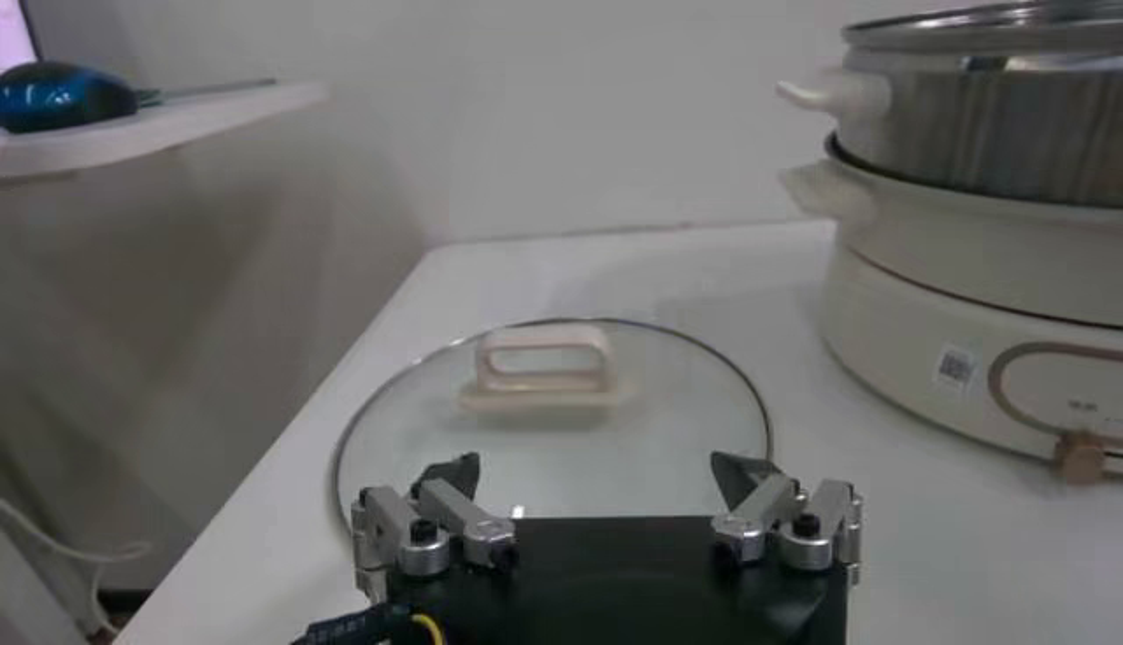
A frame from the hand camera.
Measure the white handle @ x=851, y=95 for me, longest side. Answer in inches. 2.5 in
I'd like the distance from the camera to the white handle @ x=851, y=95. Answer in inches. 12.4 in
What is the depth value of the lid @ x=593, y=405 (inches)? 15.8 in
So how far away from us is the blue mouse @ x=57, y=95 in this picture (inches)? 14.1 in
